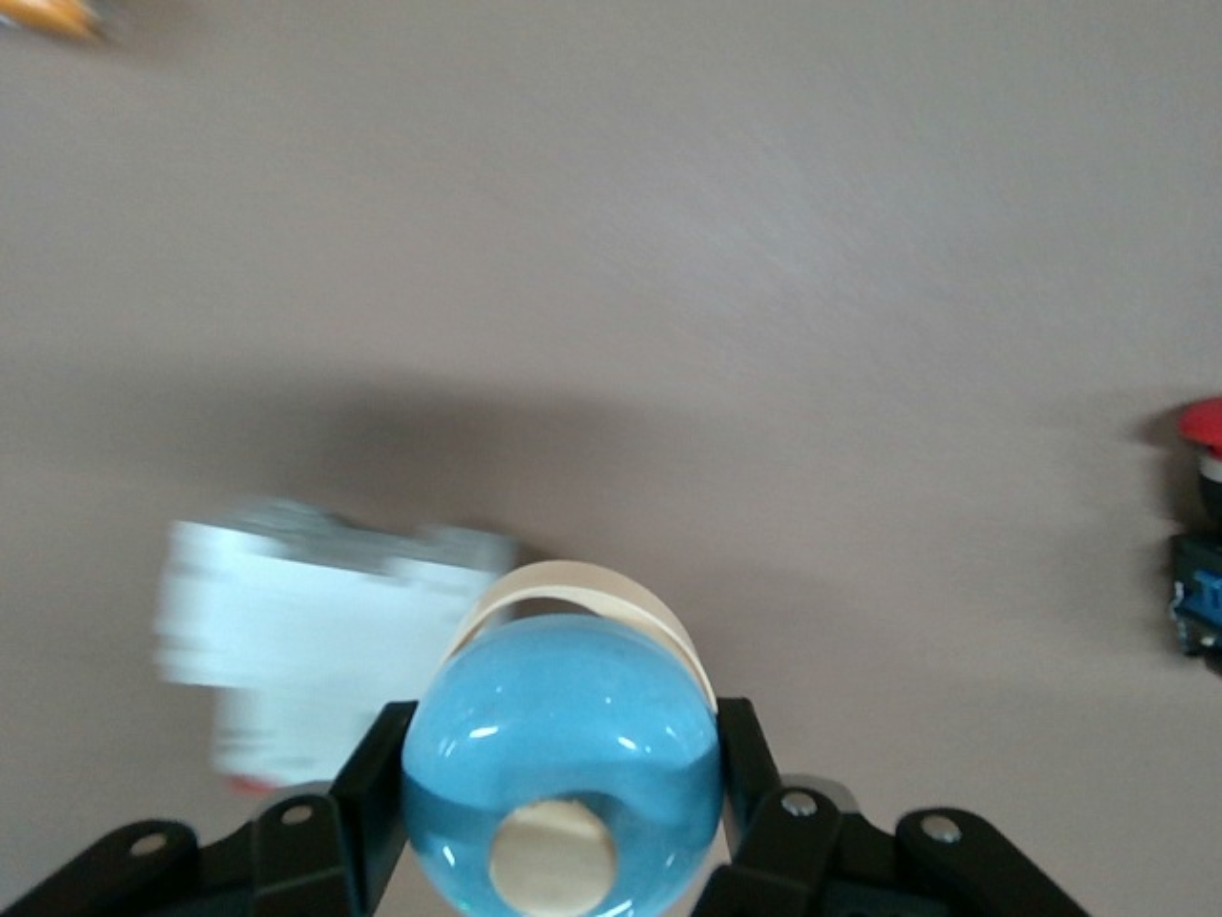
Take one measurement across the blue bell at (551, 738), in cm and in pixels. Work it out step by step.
Real span: about 5.3 cm
Edges: (405, 738), (718, 738)
Span in pixels = 718 - 405 = 313 px
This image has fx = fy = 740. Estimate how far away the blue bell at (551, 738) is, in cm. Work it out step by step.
Distance from the camera = focal length * real span / span in pixels = 740 * 5.3 / 313 = 12.5 cm
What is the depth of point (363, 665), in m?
0.185
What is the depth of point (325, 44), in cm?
19.3
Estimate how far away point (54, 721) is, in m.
0.226
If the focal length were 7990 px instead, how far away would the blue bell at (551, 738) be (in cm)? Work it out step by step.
Distance from the camera = focal length * real span / span in pixels = 7990 * 5.3 / 313 = 135.3 cm
